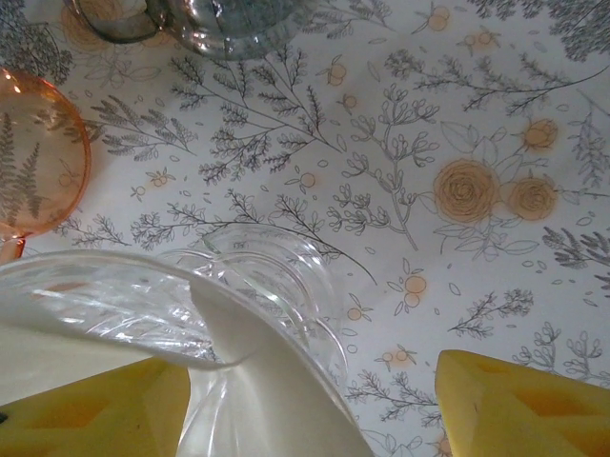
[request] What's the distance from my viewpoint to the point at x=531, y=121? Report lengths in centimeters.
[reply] 22.5
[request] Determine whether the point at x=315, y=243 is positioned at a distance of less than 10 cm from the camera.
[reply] No.
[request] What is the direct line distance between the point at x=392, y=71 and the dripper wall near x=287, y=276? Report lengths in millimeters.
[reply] 143
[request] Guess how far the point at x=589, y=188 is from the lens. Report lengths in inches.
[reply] 8.9
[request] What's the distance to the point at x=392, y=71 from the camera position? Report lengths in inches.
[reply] 9.0
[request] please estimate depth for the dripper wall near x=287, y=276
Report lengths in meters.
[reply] 0.238
